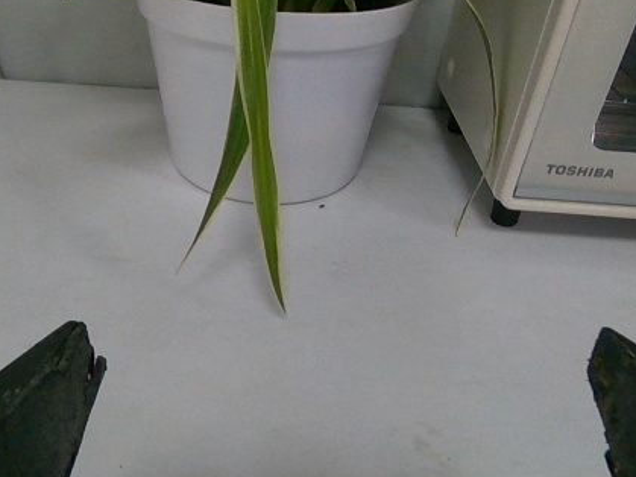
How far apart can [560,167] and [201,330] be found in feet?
0.738

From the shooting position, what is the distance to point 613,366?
95mm

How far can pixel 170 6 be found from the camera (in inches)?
12.38

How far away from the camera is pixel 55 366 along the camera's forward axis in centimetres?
8.1

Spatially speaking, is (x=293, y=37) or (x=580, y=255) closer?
(x=293, y=37)

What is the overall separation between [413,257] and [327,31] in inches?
5.63

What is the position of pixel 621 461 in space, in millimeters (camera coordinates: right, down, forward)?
(45, 33, 93)

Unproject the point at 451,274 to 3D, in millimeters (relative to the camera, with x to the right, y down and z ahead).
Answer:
(78, 21, 362)

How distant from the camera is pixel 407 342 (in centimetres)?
30.9

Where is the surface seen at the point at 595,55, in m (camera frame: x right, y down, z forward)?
(0.142, -0.094, 0.319)

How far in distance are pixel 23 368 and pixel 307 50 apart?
0.270 meters

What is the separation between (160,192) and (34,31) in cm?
22.4

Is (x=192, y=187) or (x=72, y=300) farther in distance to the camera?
(x=192, y=187)

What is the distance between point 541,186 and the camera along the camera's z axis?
367 millimetres

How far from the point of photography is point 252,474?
0.237 meters

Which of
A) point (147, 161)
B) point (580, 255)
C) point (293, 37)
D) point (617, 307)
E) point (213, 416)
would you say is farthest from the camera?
point (147, 161)

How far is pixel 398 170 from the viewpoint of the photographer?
0.464 metres

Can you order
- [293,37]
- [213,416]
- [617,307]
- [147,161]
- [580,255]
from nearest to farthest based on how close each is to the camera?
[213,416] → [293,37] → [617,307] → [580,255] → [147,161]

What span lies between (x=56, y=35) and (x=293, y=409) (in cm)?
41.1

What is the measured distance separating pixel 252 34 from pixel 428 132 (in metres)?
0.291

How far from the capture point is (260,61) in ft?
0.842

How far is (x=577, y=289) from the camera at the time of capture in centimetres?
36.0

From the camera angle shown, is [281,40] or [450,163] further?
[450,163]
